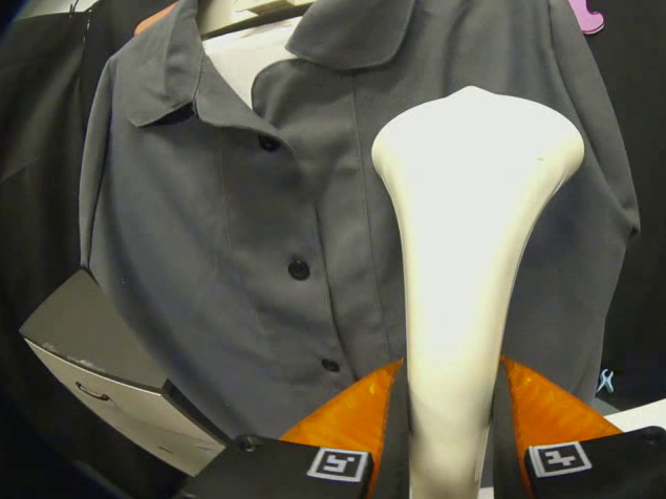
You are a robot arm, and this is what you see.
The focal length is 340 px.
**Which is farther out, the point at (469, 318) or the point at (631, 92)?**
the point at (631, 92)

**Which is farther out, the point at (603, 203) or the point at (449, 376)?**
the point at (603, 203)

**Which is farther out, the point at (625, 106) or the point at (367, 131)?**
the point at (625, 106)

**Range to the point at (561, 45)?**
14.1 centimetres

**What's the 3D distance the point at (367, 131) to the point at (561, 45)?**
14.7 centimetres

